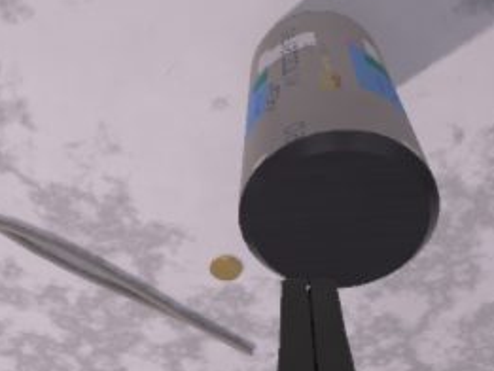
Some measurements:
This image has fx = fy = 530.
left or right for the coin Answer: left
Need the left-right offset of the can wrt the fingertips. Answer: right: 0.9 cm
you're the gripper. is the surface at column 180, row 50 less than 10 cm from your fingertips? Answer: no
